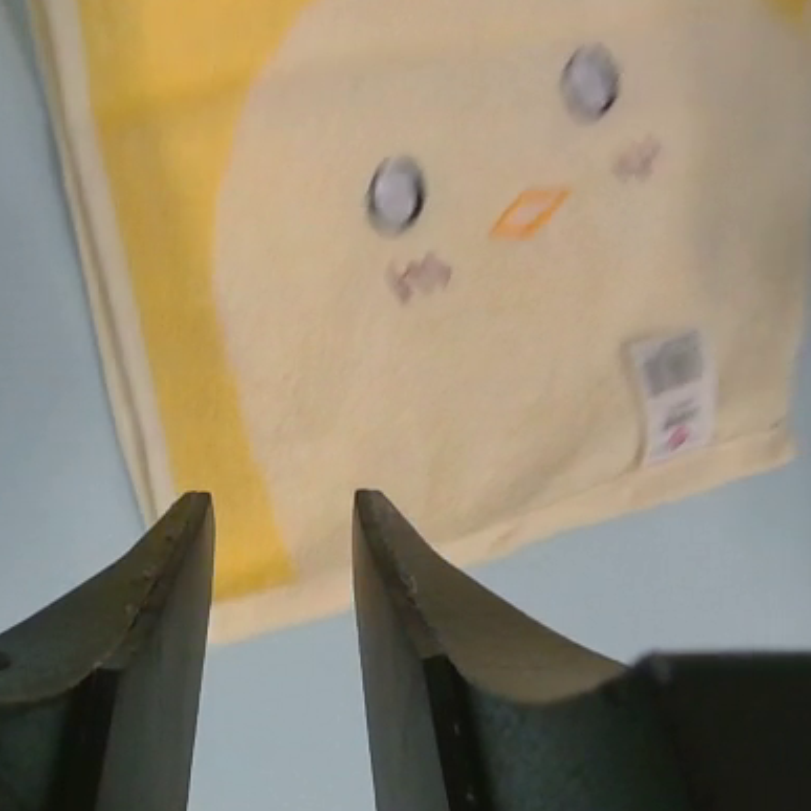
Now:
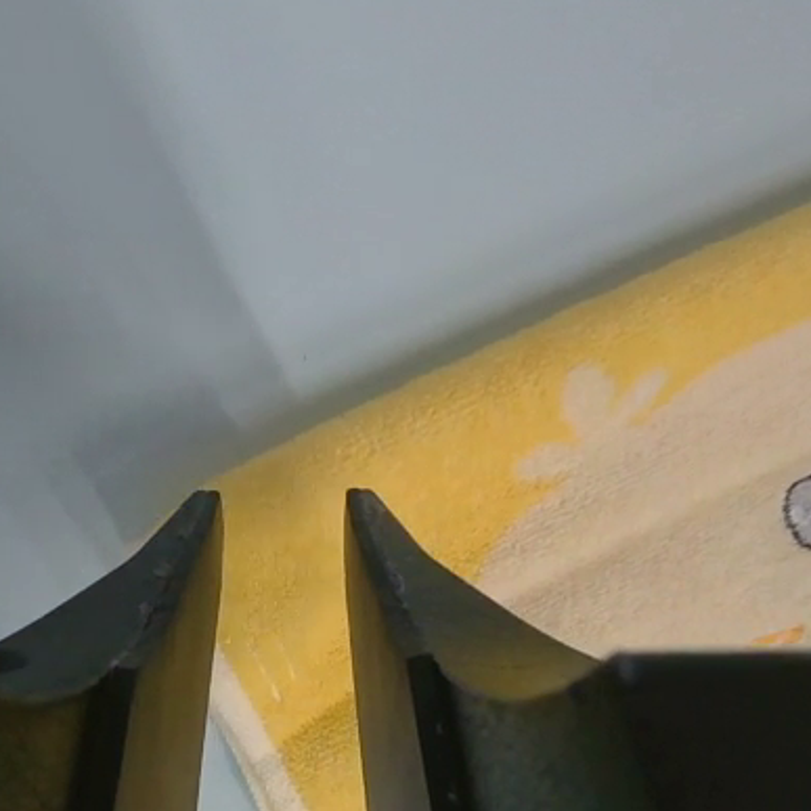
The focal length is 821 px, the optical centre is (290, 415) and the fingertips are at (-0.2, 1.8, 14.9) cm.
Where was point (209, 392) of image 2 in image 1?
out of view
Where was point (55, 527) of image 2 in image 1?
out of view
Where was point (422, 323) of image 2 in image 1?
out of view
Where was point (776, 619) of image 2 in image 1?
[545, 181]
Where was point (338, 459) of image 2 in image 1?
out of view
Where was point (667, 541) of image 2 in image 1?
[458, 57]
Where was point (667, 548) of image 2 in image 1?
[458, 67]
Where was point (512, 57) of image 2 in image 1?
out of view
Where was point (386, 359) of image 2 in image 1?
out of view
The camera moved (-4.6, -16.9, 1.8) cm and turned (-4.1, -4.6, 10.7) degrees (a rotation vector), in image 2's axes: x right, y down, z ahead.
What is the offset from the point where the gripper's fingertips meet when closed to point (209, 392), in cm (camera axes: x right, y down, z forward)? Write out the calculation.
Same point in image 1: out of view, so can't triangulate
Depth ≈ 17.6 cm
Right of the camera = (x − centre x) × depth ÷ focal length = (209 − 290) × 17.6 ÷ 821 = -1.7 cm
Down from the camera = (y − centre y) × depth ÷ focal length = (392 − 415) × 17.6 ÷ 821 = -0.5 cm
From the fingertips = (right, down, depth) − fingertips = (-1.7, -0.5, 17.6) − (-0.2, 1.8, 14.9) = (-1.5, -2.3, 2.7) cm
If I closed now, would that point be between the fingertips? no
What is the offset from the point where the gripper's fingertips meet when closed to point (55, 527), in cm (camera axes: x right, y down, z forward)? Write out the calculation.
Same point in image 1: out of view, so can't triangulate
Depth ≈ 17.5 cm
Right of the camera = (x − centre x) × depth ÷ focal length = (55 − 290) × 17.5 ÷ 821 = -5.0 cm
Down from the camera = (y − centre y) × depth ÷ focal length = (527 − 415) × 17.5 ÷ 821 = 2.4 cm
From the fingertips = (right, down, depth) − fingertips = (-5.0, 2.4, 17.5) − (-0.2, 1.8, 14.9) = (-4.8, 0.6, 2.6) cm
If I closed now, would that point be between the fingertips? no
